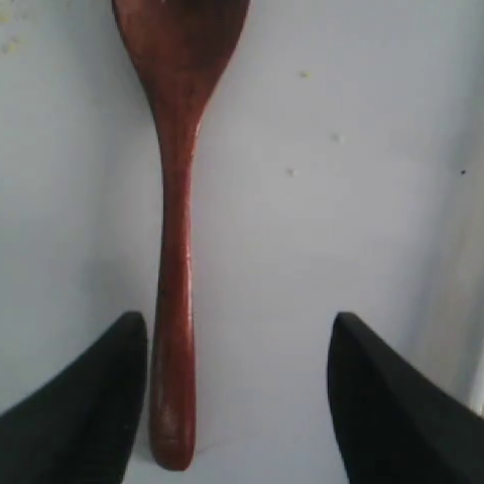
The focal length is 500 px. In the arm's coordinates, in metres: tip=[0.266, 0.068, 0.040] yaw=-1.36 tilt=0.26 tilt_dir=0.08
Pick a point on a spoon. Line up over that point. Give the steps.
Spoon: pixel (176, 253)
Where the gripper would land: (235, 299)
Offset right in the image ≈ -0.019 m
Offset up in the image ≈ 0.018 m
Image right, in the arm's axes = (cos(yaw), sin(yaw)) = (cos(-1.36), sin(-1.36)) = (0.209, -0.978)
Image up, in the arm's axes = (-sin(yaw), cos(yaw)) = (0.978, 0.209)
Move = offset right · image right + offset up · image up = -0.019 · (0.209, -0.978) + 0.018 · (0.978, 0.209) = (0.014, 0.022) m
Goal = tip + move = (0.266, 0.068) + (0.014, 0.022) = (0.280, 0.090) m
Length of the move = √(0.014² + 0.022²) = 0.026 m
Lined up already (within 0.02 m)? 0.026 ≥ 0.02, so no
